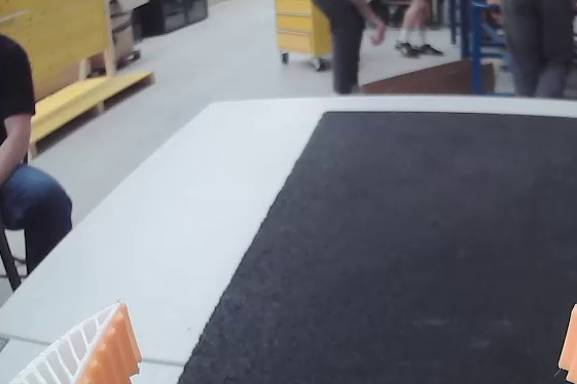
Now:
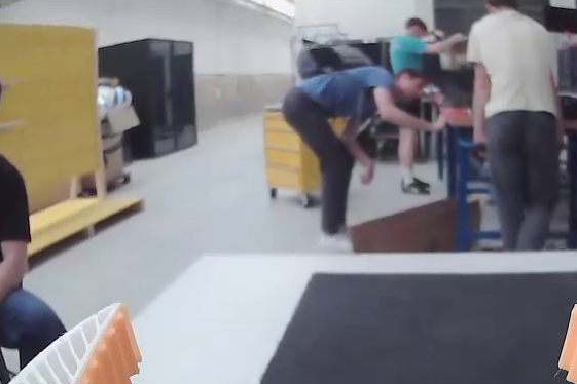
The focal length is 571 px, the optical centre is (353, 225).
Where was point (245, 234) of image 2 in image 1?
[257, 98]
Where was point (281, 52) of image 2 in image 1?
out of view
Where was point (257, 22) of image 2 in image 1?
out of view
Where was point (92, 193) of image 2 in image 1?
[101, 73]
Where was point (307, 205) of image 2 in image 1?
[319, 69]
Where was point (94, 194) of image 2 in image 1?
[103, 73]
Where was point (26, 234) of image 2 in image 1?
[30, 108]
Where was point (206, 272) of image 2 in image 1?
[213, 118]
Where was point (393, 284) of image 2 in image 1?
[406, 121]
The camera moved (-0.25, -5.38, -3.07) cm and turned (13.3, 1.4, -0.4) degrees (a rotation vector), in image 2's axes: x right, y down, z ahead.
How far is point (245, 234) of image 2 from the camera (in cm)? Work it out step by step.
In image 1: (257, 98)
Lens distortion: small
Without the rotation = (257, 98) rotated by (-13.3, -1.4, 0.4) degrees = (245, 232)
Parallax in y = 232 - 234 = -2 px, too small to triangulate
Depth by eye ≈ 434.7 cm
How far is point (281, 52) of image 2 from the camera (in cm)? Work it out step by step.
In image 1: out of view, so can't triangulate
Depth by eye ≈ 963.3 cm
